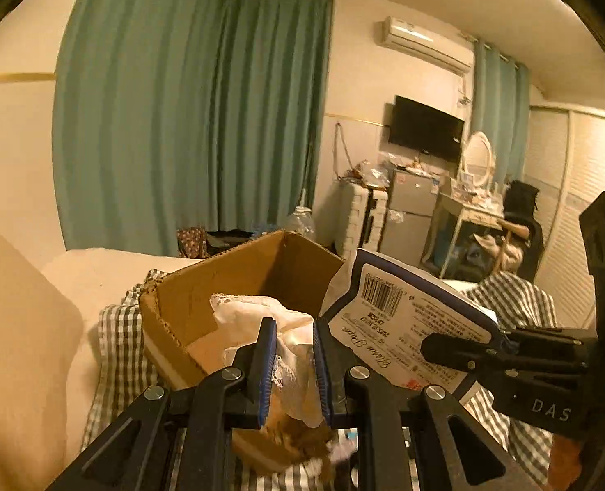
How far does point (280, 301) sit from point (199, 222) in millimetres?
1818

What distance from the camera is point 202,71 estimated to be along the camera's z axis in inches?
57.78

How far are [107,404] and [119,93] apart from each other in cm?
107.3

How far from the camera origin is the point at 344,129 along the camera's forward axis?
6.230ft

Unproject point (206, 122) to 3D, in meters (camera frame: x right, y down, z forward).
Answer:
(-0.771, -1.021, 1.777)

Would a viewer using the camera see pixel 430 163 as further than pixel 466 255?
Yes

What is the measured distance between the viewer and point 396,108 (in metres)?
1.751

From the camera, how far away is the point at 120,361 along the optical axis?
0.278 m

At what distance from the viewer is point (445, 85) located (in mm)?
1678

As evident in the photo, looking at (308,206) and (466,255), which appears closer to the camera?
(466,255)

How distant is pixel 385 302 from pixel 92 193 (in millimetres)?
1025

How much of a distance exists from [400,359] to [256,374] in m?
0.104

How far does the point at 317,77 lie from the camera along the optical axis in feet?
5.693

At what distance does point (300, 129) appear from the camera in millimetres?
1934

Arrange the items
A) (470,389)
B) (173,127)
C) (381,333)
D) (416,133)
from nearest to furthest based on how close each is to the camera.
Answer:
(470,389), (381,333), (173,127), (416,133)

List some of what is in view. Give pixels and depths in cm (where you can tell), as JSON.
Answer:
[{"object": "open cardboard box", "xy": [236, 284], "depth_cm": 35.2}, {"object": "white lace-edged cloth", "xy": [290, 345]}]

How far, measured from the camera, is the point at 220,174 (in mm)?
2052

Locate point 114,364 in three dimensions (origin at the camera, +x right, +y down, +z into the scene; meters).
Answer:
(-0.289, 0.178, 0.274)
